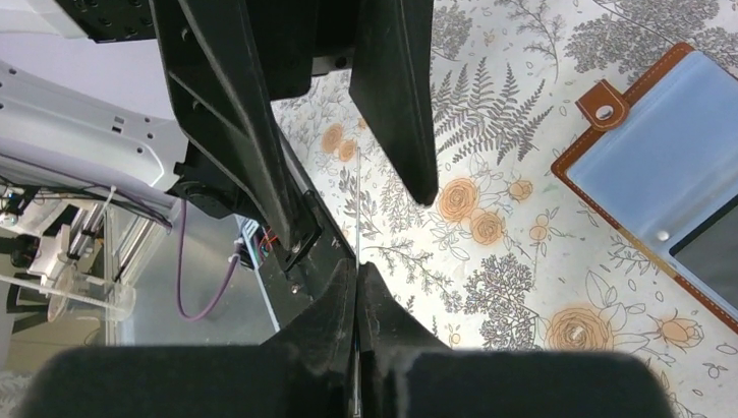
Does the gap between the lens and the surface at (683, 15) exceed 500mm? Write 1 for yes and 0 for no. 0
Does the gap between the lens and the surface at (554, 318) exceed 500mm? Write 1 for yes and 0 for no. 0
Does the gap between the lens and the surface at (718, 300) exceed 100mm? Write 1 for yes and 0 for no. 1
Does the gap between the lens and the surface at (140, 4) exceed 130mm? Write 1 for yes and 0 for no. 1
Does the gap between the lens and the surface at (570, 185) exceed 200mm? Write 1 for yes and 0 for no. 1
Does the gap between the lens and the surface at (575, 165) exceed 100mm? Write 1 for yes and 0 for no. 1
